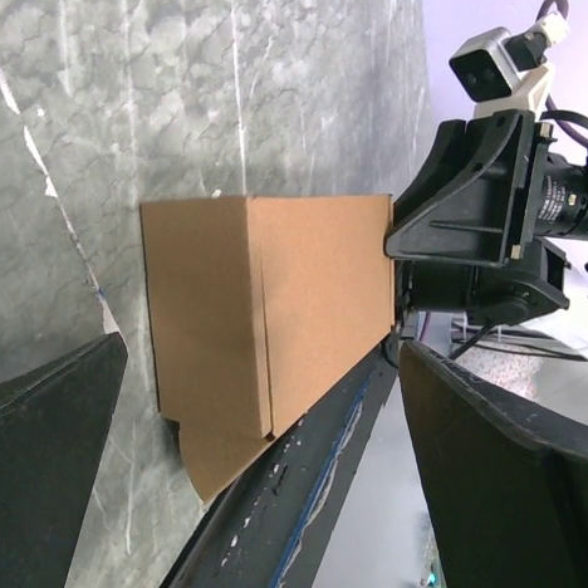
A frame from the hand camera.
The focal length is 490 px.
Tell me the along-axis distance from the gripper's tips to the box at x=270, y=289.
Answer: Still 38 millimeters.
